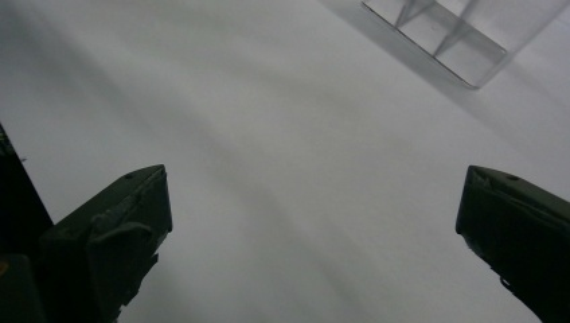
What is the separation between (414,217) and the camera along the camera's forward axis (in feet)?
0.611

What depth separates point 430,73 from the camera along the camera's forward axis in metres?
0.234

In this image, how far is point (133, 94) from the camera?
0.219 meters

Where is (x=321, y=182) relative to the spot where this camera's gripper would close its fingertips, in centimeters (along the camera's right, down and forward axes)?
(1.6, 0.7, 8.2)

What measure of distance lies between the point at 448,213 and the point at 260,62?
175mm

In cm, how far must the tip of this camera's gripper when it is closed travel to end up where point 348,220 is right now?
8.5

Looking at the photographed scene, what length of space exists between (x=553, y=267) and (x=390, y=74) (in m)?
0.196

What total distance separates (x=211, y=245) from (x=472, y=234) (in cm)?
13.8

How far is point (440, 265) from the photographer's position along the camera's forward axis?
17.5cm

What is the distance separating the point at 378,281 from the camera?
0.560ft

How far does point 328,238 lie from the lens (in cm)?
18.0

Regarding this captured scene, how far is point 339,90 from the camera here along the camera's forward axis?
0.224 meters

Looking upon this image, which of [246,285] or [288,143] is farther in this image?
[288,143]

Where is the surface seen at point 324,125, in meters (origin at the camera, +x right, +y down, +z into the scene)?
(0.029, -0.025, 0.211)

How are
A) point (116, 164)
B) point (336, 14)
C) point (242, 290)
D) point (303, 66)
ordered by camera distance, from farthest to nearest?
point (336, 14)
point (303, 66)
point (116, 164)
point (242, 290)

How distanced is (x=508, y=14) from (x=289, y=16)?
0.179 metres

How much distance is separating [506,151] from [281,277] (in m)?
0.181

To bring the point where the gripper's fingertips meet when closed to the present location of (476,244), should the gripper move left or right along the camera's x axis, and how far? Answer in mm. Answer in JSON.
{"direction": "right", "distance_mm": 44}

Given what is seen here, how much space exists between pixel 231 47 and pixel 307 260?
0.175 meters

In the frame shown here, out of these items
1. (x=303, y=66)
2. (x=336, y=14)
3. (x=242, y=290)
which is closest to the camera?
(x=242, y=290)

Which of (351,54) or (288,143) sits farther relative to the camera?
(351,54)

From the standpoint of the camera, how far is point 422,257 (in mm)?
177

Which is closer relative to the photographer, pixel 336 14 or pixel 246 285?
pixel 246 285

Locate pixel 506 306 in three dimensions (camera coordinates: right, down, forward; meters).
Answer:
(0.128, 0.084, 0.168)

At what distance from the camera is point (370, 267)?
17.4 centimetres

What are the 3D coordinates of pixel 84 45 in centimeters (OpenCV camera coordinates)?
(-16.3, -9.5, 23.6)

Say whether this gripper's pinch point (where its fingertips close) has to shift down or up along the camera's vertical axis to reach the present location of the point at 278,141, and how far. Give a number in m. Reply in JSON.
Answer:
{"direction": "up", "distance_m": 0.020}
